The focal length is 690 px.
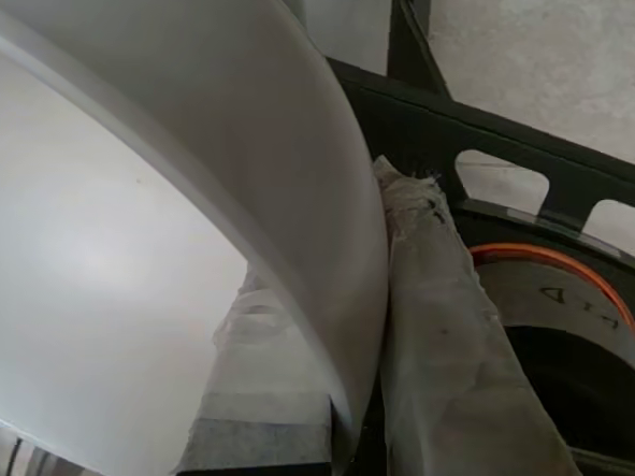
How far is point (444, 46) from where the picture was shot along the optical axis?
663 millimetres

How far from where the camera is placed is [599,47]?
0.621 meters

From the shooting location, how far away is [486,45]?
0.649 meters

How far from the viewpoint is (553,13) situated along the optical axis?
2.025ft

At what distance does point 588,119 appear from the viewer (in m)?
0.655

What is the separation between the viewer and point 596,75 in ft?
2.079

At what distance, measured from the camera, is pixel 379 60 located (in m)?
0.445

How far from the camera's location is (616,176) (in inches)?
9.52
